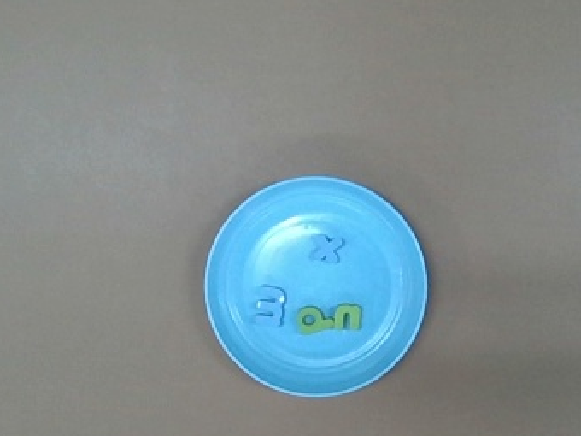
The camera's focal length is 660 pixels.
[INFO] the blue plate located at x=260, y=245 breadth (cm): 20.2
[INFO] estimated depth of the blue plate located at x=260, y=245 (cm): 61.2
